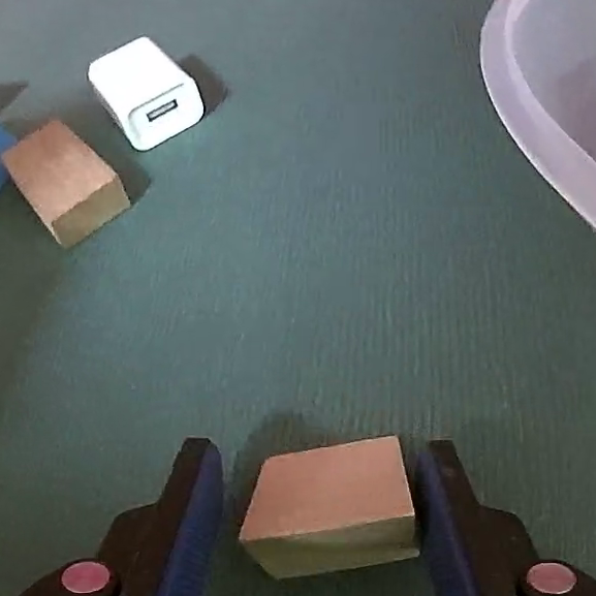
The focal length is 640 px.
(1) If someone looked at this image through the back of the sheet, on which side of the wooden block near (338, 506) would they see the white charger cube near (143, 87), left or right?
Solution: right
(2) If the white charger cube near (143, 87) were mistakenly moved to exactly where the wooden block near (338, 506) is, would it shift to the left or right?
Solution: right
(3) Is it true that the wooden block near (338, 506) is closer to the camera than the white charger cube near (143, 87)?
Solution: yes
